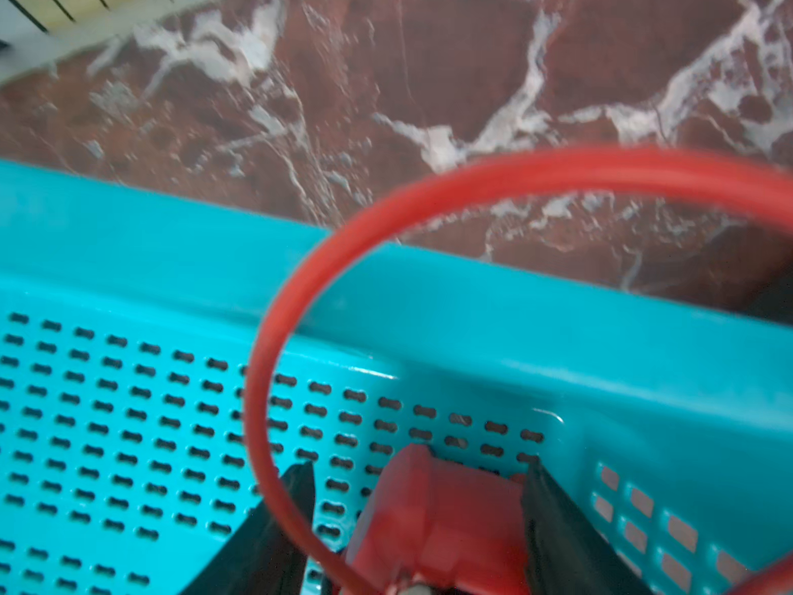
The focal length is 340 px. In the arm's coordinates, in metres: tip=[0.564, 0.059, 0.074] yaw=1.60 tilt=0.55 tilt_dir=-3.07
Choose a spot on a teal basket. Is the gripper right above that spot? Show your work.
Teal basket: pixel (68, 401)
Spot straight below the gripper: (418, 424)
Gap right in the picture ~ -0.143 m
Gap up in the picture ~ 0.009 m
Picture right, in the arm's axes = (cos(yaw), sin(yaw)) = (cos(1.60), sin(1.60)) = (-0.029, 1.000)
Picture up, in the arm's axes = (-sin(yaw), cos(yaw)) = (-1.000, -0.029)
Move = gap right * picture right + gap up * picture up = -0.143 * (-0.029, 1.000) + 0.009 * (-1.000, -0.029) = (-0.005, -0.143) m
Goal = tip + move = (0.564, 0.059) + (-0.005, -0.143) = (0.559, -0.084) m
Distance to move = sqrt((-0.005)**2 + (-0.143)**2) = 0.143 m
Lined up (within 0.02 m)? 0.143 >= 0.02, so no
